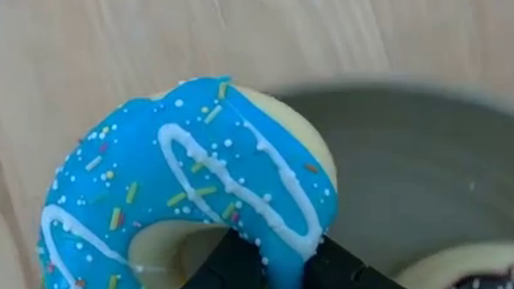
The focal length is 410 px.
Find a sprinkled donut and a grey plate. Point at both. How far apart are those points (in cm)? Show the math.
Sprinkled donut: at (204, 157), depth ≈ 8.3 cm
Grey plate: at (461, 175), depth ≈ 12.5 cm
Offset across the image ≈ 7.6 cm
Depth offset = 12.5 - 8.3 = 4.2 cm
Straight-line distance = √(offset across the image² + depth offset²) = √(7.6² + 4.2²) = 8.7 cm
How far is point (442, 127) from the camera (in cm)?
12.6
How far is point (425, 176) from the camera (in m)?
0.127
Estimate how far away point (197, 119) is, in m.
0.083
